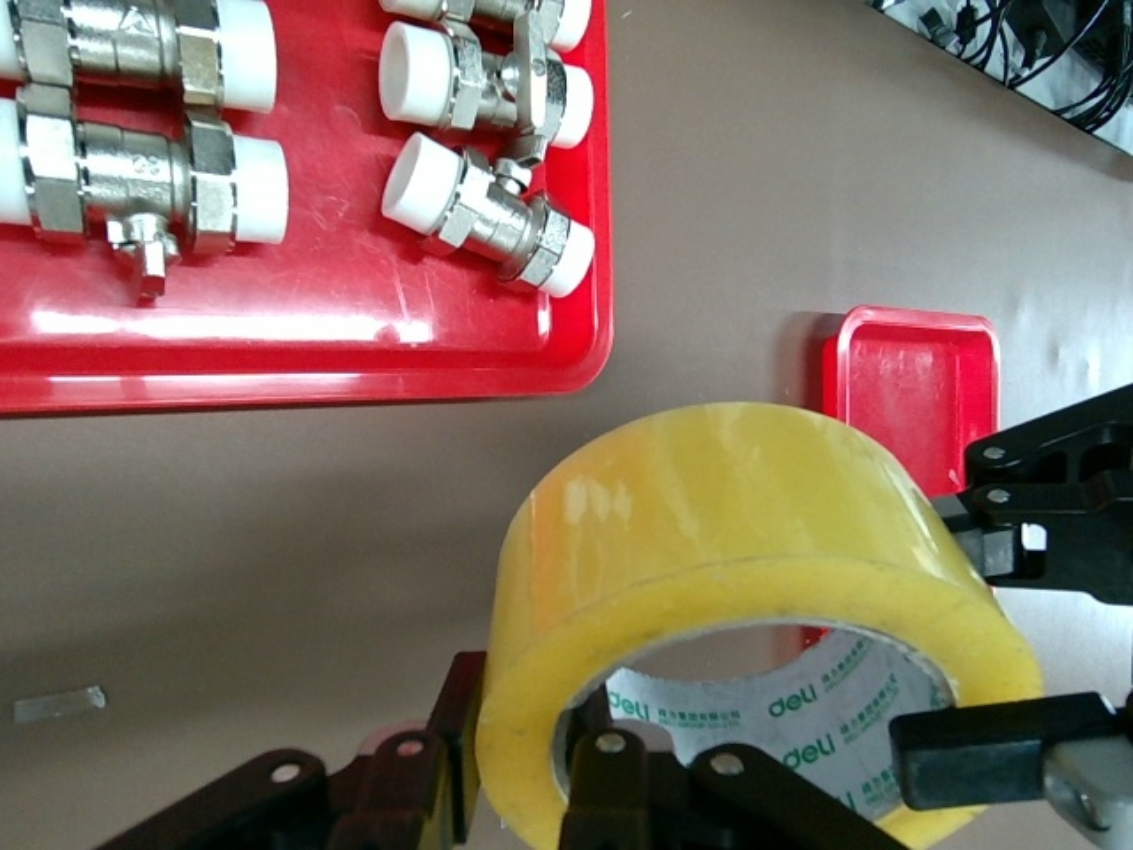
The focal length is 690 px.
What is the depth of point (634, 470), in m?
0.131
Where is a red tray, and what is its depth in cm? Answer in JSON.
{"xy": [340, 314], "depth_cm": 33.2}
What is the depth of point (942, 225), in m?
0.669
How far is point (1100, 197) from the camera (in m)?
0.905
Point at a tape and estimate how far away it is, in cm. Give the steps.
Position in the image: (717, 517)
Endpoints: (493, 628), (1010, 623)
Size in the image = sqrt((1010 - 493)^2 + (628 - 623)^2) = 517 px
Actual size: about 9.0 cm
Distance from the camera = focal length * actual size / size in the image = 690 * 9.0 / 517 = 12.0 cm
